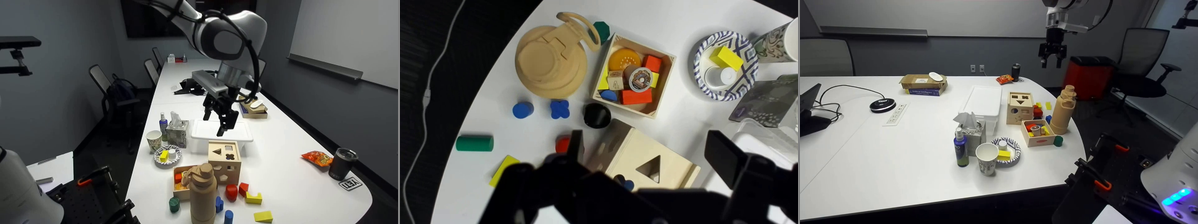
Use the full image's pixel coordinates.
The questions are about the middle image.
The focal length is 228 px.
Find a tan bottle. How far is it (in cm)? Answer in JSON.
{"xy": [549, 71], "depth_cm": 22.9}
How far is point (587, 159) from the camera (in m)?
0.505
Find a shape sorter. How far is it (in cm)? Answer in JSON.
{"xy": [642, 150], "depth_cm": 38.0}
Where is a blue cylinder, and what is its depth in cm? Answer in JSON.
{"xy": [522, 110], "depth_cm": 41.6}
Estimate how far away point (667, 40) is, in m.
0.510
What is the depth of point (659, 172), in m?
0.392
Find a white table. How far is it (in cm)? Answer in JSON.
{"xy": [493, 121], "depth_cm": 47.4}
